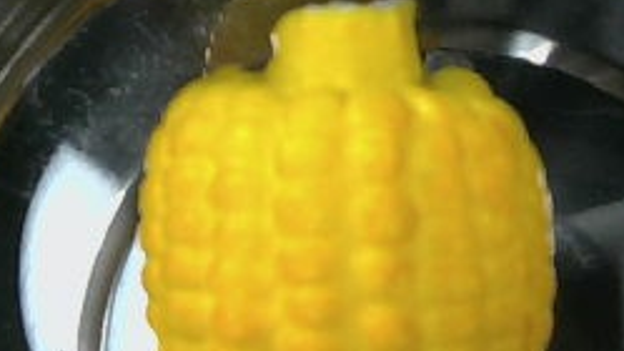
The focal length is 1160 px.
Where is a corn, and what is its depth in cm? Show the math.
Position in the image: (352, 236)
Opposite edges: (154, 323), (550, 323)
Size in the image = 550 - 154 = 396 px
Real size ~ 4.9 cm
Distance from the camera = focal length * real size / size in the image = 1160 * 4.9 / 396 = 14.4 cm
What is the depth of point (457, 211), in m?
0.135
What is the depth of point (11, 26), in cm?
19.5
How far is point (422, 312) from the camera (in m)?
0.131
